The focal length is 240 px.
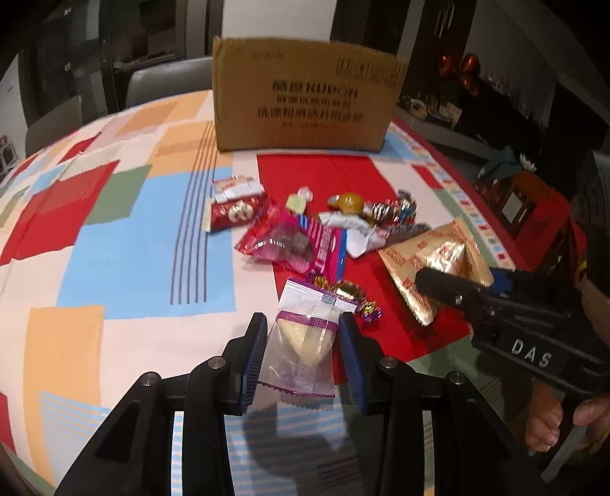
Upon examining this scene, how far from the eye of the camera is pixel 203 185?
23.0 cm

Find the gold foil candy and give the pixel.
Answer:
[345,289]

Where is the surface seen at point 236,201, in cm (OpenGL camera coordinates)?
(-5.7, 5.0, -19.1)

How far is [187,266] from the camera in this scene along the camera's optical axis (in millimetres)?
170

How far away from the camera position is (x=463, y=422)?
4.2 centimetres

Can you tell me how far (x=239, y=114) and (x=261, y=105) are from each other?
1.08 inches

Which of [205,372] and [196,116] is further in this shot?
[196,116]

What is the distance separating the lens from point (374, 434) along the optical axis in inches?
4.47

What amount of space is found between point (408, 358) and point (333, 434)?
7.6cm

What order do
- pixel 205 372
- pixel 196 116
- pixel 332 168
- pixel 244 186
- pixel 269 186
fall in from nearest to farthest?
1. pixel 205 372
2. pixel 244 186
3. pixel 269 186
4. pixel 332 168
5. pixel 196 116

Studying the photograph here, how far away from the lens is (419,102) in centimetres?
168.2

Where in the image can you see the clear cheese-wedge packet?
(305, 343)

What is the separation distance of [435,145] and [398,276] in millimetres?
2746

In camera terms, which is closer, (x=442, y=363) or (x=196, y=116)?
(x=442, y=363)

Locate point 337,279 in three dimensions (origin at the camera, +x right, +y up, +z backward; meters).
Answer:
(0.026, -0.015, -0.172)

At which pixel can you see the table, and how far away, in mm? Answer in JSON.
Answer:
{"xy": [114, 267], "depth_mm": 158}

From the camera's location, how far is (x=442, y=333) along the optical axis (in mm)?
161

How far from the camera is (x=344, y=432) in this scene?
11.5cm

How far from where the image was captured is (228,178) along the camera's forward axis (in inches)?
9.49

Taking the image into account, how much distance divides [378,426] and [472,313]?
0.301 ft

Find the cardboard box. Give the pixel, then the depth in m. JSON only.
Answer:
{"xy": [305, 99], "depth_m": 0.231}
